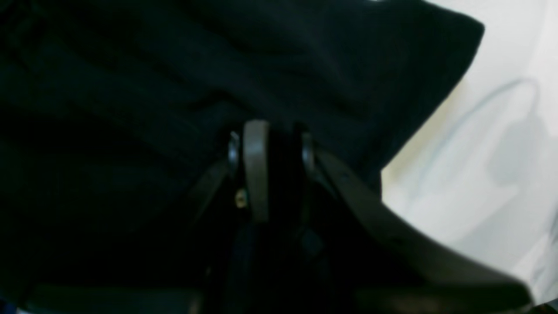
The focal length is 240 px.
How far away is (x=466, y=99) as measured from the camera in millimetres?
164

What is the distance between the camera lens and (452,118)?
0.543ft

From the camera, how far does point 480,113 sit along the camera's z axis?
0.555 feet

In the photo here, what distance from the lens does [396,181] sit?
0.165 meters

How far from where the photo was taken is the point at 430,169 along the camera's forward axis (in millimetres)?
169

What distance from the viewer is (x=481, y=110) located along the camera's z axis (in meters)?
0.169

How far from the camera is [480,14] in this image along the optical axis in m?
0.156

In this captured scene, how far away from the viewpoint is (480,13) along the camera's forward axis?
0.511 feet

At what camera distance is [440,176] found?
172mm
